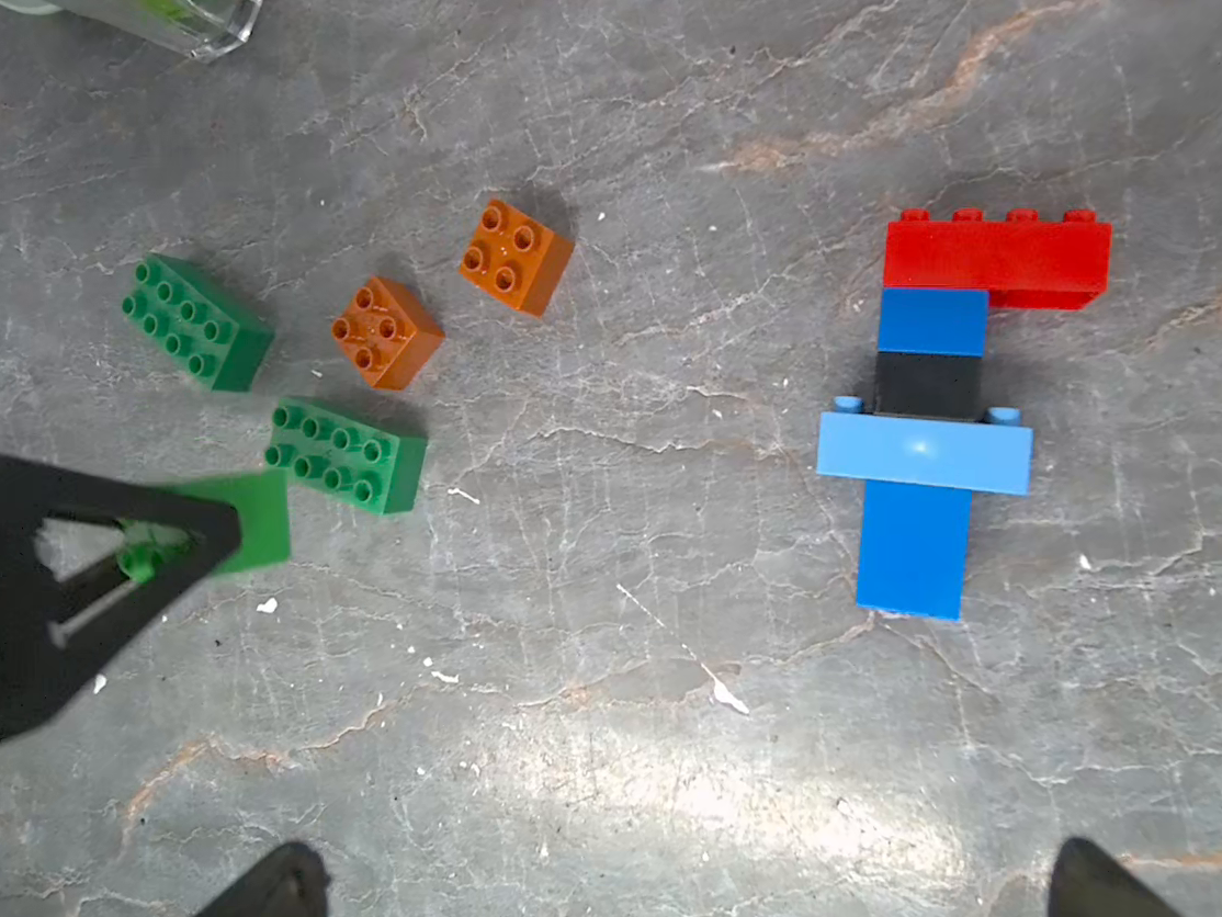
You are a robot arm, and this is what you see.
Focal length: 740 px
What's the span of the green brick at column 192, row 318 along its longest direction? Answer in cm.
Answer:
7.1cm.
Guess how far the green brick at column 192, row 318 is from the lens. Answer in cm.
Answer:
32.7cm.
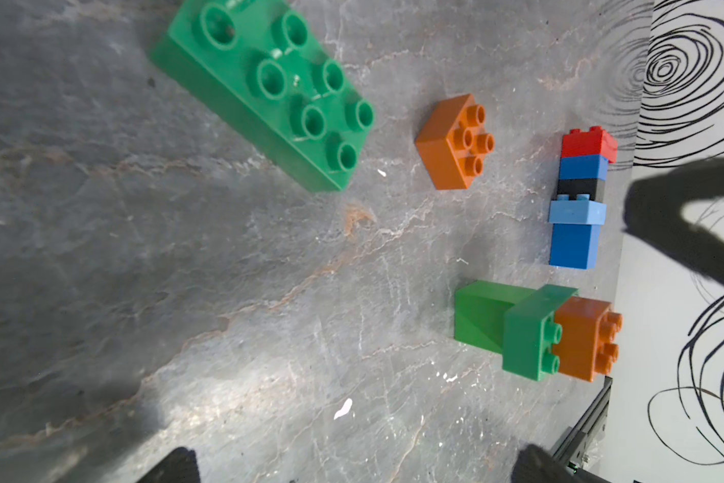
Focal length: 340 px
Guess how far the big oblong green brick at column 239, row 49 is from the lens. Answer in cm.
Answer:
9.0cm.
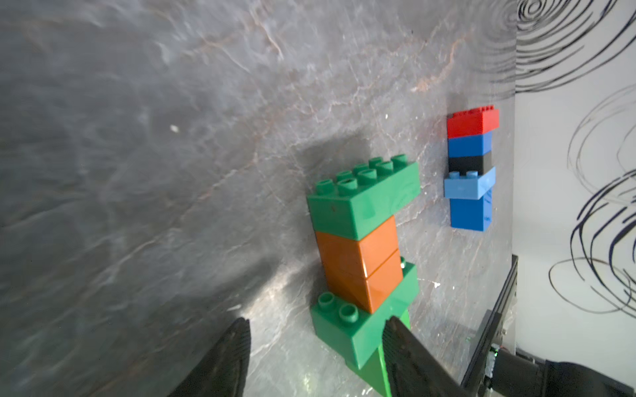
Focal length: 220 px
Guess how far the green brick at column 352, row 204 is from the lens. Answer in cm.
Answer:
9.8cm.
